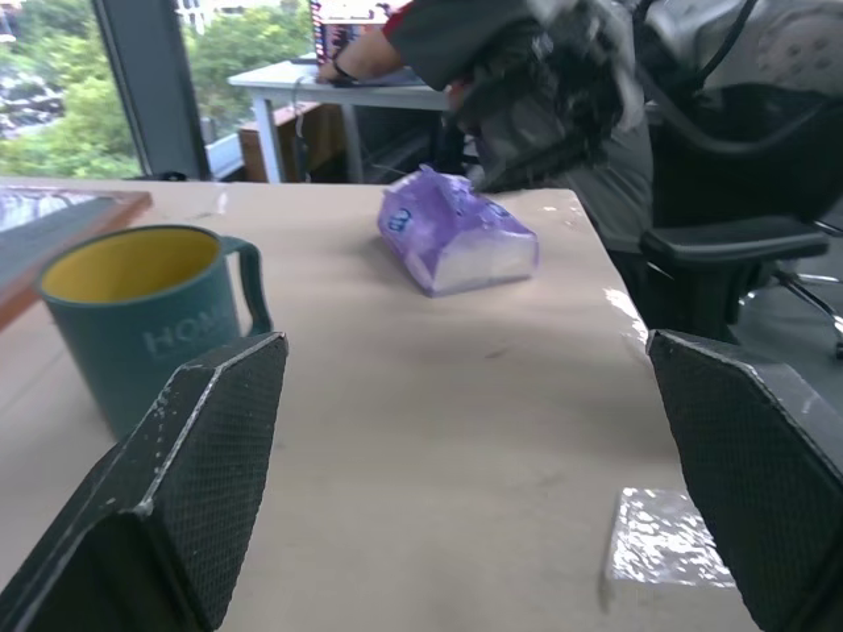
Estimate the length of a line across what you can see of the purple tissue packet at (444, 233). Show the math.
Real span ≈ 12.2 cm
Edge pixels: (389, 187), (502, 282)
Span in the image = √((502 - 389)² + (282 - 187)²) = 148 px
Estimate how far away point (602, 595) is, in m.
0.197
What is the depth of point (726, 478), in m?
0.076
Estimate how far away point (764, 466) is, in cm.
6.8
